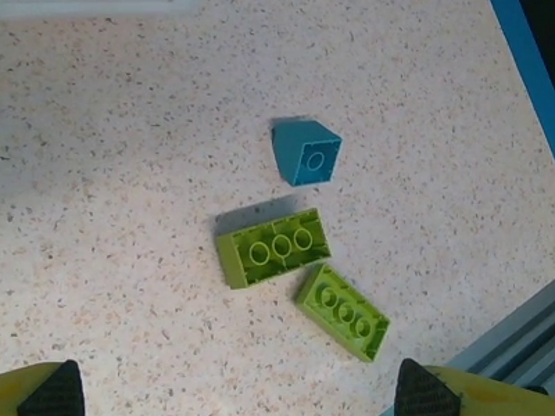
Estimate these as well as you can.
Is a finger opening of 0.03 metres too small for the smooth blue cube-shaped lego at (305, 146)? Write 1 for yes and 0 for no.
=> 1
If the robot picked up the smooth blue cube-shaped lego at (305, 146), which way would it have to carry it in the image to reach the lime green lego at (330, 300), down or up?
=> down
